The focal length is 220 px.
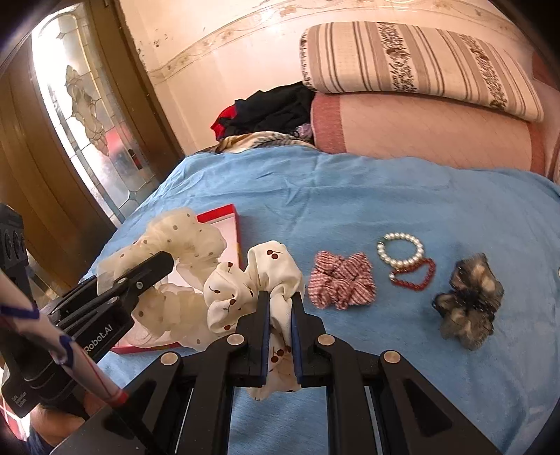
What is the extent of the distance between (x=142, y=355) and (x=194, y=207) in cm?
37.5

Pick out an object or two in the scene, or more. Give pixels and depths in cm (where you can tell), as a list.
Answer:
- brown furry scrunchie [469,300]
- tray [229,211]
- red-white striped scrunchie [341,280]: 24.4 cm
- white cherry-print scrunchie [252,280]: 12.5 cm
- door [81,104]
- red bead bracelet [414,276]

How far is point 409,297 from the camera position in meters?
0.226

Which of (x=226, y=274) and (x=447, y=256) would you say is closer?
(x=226, y=274)

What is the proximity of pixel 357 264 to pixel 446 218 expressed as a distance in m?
0.201

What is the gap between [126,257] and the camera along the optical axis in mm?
133

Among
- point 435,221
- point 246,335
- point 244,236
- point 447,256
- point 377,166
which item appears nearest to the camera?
point 246,335

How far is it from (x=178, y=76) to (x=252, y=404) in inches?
52.58

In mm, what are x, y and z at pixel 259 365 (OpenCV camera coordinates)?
(-6, 45, 69)

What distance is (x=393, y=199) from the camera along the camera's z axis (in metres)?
0.346

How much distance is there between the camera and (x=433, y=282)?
22.3 cm

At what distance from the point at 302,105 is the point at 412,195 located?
1.581 feet

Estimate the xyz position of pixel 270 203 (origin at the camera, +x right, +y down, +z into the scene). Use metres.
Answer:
(-0.013, -0.079, 0.435)

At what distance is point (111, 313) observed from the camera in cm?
8.2

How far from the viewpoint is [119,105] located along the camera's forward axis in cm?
69.5

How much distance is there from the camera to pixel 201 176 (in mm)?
627

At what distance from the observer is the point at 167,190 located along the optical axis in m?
0.661
